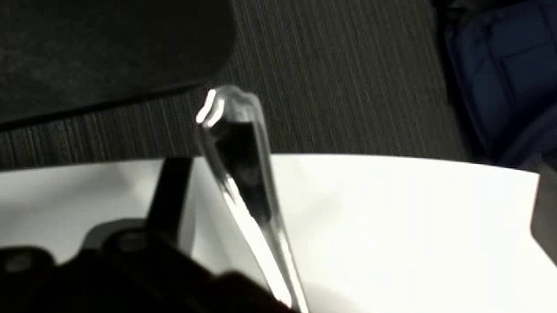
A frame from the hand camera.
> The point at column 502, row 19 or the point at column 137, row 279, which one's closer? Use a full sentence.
Of the point at column 137, row 279 and the point at column 502, row 19, the camera is closer to the point at column 137, row 279.
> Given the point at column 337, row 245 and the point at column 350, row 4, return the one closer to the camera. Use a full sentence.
Depth-wise, of the point at column 337, row 245 and the point at column 350, row 4, the nearer is the point at column 337, row 245.
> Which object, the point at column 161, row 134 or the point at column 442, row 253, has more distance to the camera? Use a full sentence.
Of the two, the point at column 161, row 134 and the point at column 442, row 253, the farther is the point at column 161, row 134.
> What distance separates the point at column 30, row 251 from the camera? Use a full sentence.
From the lens, the point at column 30, row 251 is about 11.0 cm away.
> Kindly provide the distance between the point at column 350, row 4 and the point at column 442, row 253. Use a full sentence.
The vector from the point at column 350, row 4 to the point at column 442, row 253 has a length of 104.2 cm.
